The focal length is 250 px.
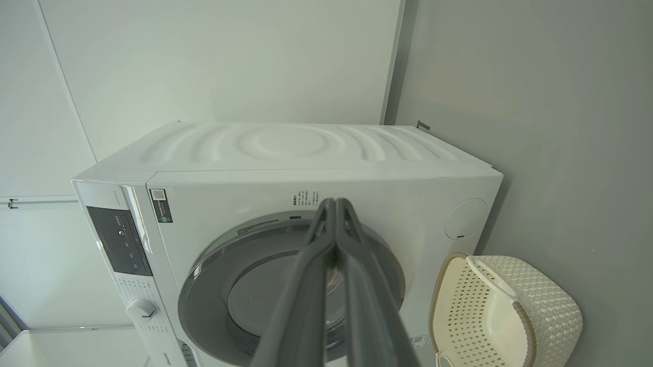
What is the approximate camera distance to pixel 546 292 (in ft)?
1.143

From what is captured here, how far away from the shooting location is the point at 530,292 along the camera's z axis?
0.344m

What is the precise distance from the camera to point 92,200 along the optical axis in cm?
35.4
